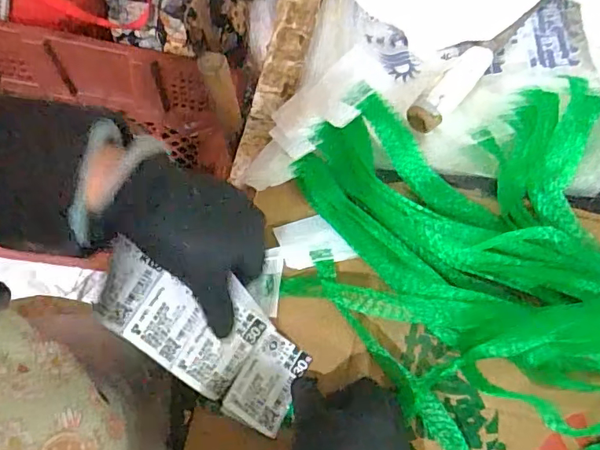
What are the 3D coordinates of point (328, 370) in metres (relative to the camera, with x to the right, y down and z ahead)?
(0.020, 0.101, 0.349)

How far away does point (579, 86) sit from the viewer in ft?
1.15

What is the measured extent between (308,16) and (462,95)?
0.15 meters

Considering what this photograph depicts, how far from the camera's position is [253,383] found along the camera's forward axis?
1.096ft

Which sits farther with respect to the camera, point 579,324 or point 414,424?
point 414,424

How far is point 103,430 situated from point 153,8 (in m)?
0.67

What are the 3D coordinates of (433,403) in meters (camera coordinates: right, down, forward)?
(0.090, 0.120, 0.337)

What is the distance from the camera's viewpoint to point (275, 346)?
34.6 cm

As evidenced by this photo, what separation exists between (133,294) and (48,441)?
0.10 meters

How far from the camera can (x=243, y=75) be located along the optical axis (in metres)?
0.80

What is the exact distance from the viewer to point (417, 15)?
0.41 meters

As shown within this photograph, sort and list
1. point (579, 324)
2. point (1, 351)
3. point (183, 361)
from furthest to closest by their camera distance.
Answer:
point (183, 361) > point (579, 324) > point (1, 351)

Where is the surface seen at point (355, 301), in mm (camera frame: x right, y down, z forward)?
(37, 52, 339)

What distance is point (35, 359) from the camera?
0.25 meters

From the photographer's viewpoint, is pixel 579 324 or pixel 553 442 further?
pixel 553 442

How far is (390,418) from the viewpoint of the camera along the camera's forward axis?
13.29 inches

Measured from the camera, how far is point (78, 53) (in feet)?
2.50

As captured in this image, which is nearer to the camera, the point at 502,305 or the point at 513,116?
the point at 502,305

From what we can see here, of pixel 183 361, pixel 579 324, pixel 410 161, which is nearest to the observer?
pixel 579 324

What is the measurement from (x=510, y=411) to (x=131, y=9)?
72.4 centimetres

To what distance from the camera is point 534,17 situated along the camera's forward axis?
41.1 cm

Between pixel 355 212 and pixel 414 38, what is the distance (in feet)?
0.56

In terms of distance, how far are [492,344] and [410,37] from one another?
256mm
